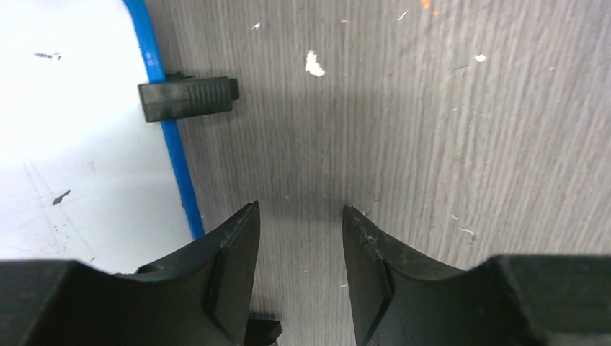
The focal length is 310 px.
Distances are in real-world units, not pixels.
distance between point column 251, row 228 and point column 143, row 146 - 5.0 centimetres.
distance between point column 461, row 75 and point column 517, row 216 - 7.1 centimetres.
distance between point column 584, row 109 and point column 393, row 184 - 7.7 centimetres.
